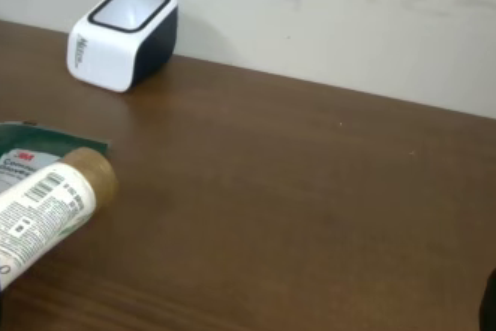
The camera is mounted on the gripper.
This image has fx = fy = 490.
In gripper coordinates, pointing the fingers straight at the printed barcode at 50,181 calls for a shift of 12.2cm to the left and 10.7cm down.
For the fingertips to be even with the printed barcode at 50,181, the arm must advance 20.8cm.
